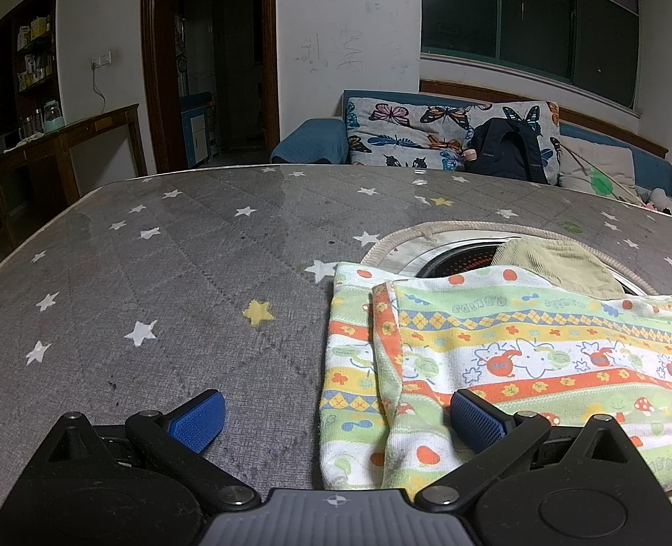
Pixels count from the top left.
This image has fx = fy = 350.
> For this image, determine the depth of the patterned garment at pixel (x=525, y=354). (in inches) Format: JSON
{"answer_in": 5.8}
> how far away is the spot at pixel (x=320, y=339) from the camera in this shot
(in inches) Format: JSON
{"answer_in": 7.3}
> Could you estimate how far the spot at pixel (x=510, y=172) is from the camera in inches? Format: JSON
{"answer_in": 53.7}
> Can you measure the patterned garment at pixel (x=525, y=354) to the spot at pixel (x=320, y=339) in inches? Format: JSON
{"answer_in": 4.1}
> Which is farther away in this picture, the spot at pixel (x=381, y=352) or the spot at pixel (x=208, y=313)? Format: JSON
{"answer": "spot at pixel (x=208, y=313)"}
